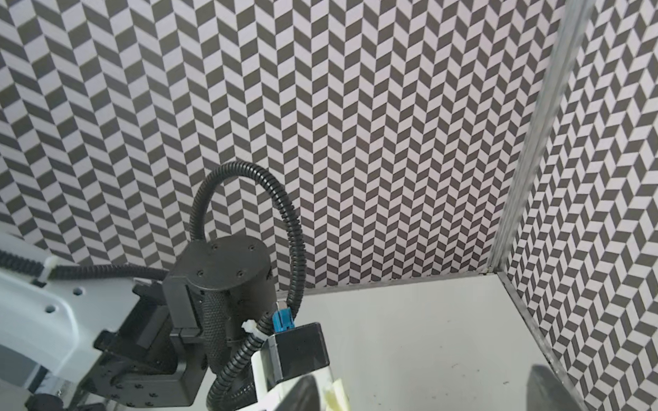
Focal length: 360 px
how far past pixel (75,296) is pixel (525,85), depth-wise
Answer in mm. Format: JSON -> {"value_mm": 274}
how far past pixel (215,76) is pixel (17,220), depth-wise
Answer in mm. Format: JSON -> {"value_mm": 117}
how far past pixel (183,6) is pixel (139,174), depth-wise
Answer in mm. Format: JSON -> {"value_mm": 139}
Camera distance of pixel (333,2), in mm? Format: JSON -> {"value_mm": 524}
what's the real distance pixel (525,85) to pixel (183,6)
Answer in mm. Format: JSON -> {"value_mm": 561}
